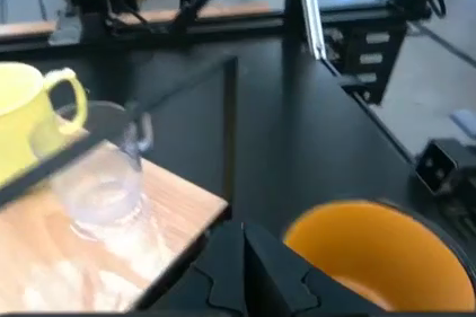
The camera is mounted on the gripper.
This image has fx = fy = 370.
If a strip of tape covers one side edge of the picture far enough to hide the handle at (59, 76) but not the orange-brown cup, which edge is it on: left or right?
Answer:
left
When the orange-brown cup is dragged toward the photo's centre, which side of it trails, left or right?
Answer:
right
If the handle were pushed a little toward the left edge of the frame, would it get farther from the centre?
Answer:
yes
